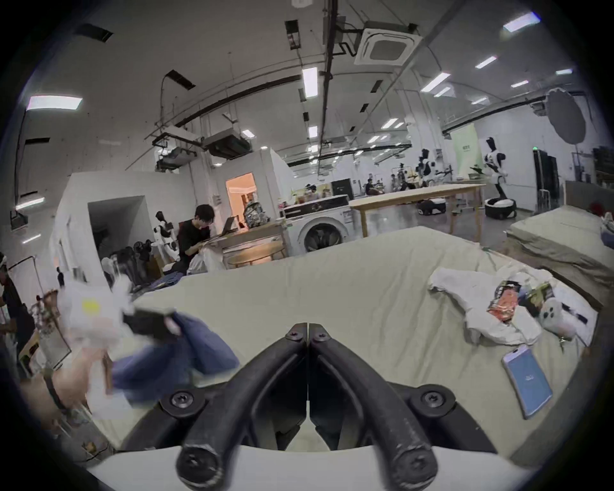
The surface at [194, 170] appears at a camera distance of 213.8 inches.
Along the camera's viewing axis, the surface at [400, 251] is 30.0 inches out.
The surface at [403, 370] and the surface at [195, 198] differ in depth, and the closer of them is the surface at [403, 370].
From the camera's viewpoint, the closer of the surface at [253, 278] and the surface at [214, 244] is the surface at [253, 278].
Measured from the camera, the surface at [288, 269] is 35.9 inches away.
